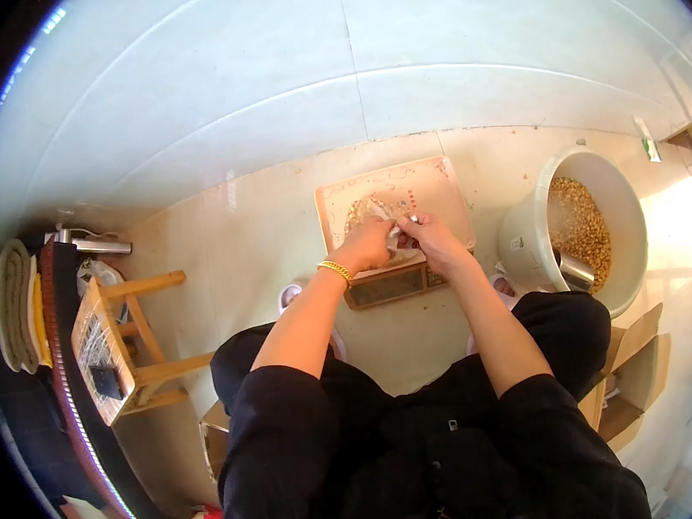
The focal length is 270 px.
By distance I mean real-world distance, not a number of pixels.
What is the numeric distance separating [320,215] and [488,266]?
1.505ft

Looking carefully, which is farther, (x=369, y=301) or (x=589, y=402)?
(x=369, y=301)

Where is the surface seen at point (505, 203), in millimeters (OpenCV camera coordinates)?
(450, -165, 653)

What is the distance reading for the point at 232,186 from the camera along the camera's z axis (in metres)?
0.808

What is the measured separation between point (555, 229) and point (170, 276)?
1.088 metres

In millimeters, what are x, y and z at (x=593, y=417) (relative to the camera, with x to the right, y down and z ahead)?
(473, 310, 276)

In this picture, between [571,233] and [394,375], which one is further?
[394,375]

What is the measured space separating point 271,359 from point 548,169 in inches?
19.96

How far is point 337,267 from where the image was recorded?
0.318m

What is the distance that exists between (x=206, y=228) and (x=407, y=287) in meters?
0.673

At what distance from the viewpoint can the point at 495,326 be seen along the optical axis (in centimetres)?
29.8

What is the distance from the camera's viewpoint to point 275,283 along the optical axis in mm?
745

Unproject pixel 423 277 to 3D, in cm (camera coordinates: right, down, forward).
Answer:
(18.8, 4.3, 63.4)

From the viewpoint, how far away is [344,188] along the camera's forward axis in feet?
1.990

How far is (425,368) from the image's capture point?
669mm

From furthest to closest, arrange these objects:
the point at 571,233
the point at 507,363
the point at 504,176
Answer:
1. the point at 504,176
2. the point at 571,233
3. the point at 507,363

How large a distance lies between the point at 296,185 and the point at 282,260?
222mm

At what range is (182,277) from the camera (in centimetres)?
74.1

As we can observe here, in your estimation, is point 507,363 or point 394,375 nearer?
point 507,363

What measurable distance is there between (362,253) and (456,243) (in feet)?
0.455

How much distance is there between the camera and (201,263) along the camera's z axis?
80.3cm

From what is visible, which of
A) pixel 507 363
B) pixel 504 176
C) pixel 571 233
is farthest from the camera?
pixel 504 176

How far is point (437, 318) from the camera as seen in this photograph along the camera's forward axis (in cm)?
66.1
